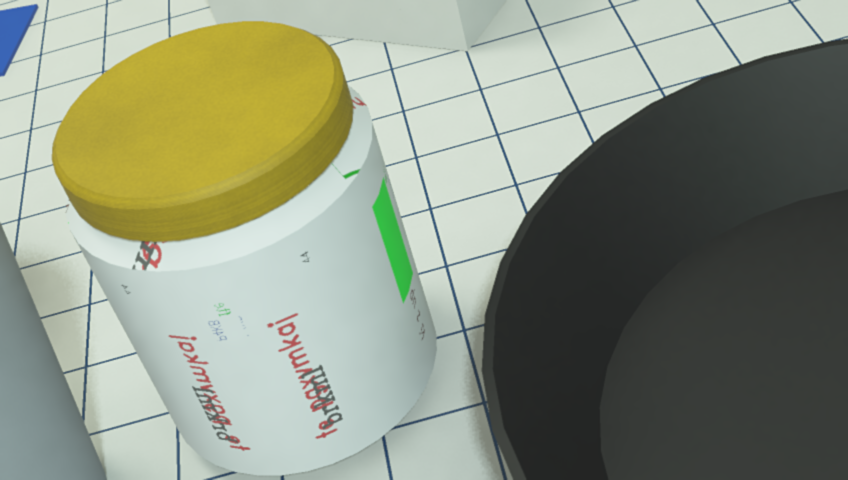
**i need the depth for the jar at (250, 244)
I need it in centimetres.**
31.6

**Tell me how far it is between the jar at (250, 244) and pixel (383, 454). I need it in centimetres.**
9.4

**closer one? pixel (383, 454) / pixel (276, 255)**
pixel (276, 255)

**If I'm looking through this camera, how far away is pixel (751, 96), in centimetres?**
40.7

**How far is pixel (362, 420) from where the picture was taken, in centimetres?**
36.7

